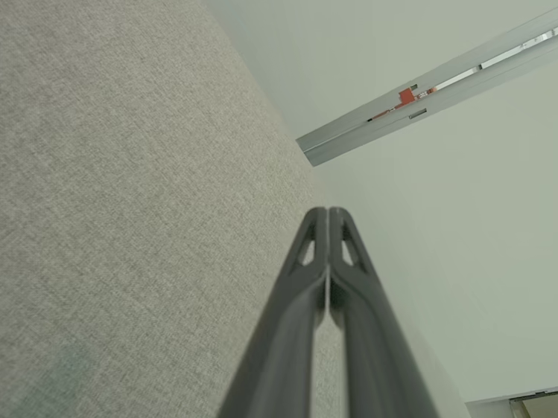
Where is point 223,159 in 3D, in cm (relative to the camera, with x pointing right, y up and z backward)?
(-4.2, 3.8, -28.0)

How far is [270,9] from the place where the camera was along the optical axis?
0.636 metres

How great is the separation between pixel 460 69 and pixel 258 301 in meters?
0.582

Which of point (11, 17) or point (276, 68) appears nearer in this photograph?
point (11, 17)

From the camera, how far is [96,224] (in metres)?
0.181

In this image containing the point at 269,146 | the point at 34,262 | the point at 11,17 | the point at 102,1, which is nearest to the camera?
the point at 34,262

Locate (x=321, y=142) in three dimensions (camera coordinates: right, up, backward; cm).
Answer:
(8.9, 14.0, -75.3)

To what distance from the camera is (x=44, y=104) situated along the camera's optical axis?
0.596 ft

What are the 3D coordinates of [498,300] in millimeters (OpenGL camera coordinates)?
(545, -229, -856)

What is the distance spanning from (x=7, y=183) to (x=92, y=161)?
0.136 ft

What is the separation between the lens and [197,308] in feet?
0.692

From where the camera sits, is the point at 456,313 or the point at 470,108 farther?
the point at 456,313

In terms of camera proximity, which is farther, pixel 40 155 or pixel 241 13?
pixel 241 13

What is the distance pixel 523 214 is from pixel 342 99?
1.499ft

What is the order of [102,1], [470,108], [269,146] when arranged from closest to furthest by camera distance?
[102,1] < [269,146] < [470,108]

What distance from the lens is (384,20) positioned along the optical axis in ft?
1.968

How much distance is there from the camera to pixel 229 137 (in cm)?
30.1

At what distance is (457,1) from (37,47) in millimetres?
612

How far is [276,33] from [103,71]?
50.9 centimetres

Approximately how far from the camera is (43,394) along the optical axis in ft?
0.468

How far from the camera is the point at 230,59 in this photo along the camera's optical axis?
363 millimetres

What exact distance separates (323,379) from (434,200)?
0.587 m

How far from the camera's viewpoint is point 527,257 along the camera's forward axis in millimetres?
772
